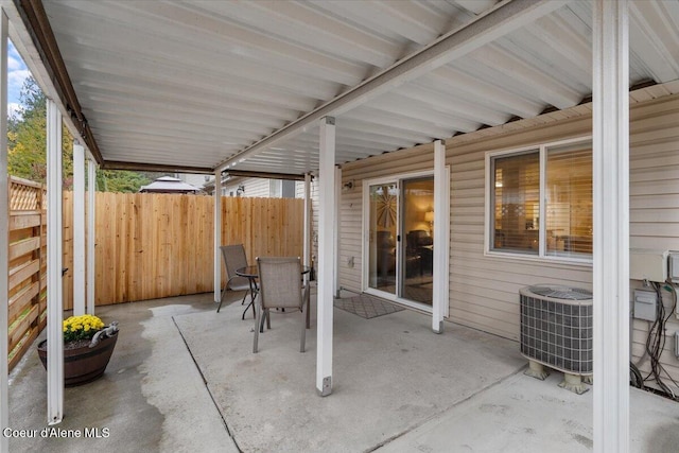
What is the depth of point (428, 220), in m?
5.12
